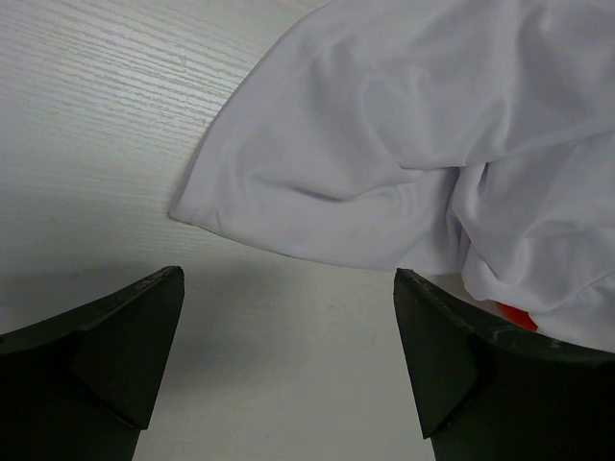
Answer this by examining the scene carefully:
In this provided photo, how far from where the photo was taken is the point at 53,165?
16.8 cm

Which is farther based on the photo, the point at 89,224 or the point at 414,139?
the point at 414,139

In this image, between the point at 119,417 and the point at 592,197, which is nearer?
the point at 119,417

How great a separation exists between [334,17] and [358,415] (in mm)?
273

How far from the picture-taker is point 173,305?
0.461 ft

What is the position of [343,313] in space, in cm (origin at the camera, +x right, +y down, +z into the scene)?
(3.0, 5.5, 26.0)

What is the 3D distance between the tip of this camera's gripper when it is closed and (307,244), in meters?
0.09

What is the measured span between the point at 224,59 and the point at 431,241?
19.1 centimetres

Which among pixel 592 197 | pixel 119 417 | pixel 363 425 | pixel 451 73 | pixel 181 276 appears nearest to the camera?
pixel 119 417

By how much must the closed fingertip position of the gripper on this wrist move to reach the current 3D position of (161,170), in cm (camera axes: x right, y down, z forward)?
(-6.4, -4.9, 4.0)

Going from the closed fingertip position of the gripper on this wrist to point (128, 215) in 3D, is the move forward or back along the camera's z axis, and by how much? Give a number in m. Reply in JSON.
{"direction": "forward", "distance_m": 0.037}

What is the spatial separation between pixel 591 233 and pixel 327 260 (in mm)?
171

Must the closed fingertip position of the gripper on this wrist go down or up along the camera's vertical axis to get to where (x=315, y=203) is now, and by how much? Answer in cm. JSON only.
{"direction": "up", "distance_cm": 3.6}

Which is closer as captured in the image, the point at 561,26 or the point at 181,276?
the point at 181,276

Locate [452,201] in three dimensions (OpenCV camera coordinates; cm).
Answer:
(11.1, -2.4, 27.6)

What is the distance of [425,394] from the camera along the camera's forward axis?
0.11m

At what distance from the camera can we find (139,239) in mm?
191

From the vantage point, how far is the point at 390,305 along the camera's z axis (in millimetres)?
279

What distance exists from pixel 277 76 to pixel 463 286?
22.4 cm

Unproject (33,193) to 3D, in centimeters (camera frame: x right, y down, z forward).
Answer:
(-12.0, -1.8, 16.7)

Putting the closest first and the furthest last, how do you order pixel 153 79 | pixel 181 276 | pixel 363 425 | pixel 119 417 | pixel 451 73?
pixel 119 417
pixel 181 276
pixel 153 79
pixel 451 73
pixel 363 425

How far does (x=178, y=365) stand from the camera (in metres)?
0.21

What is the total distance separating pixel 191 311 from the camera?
0.692ft

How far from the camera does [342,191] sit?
0.24m

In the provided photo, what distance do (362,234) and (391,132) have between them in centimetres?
7.0

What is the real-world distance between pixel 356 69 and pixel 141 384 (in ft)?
0.66

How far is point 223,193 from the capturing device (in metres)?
0.20
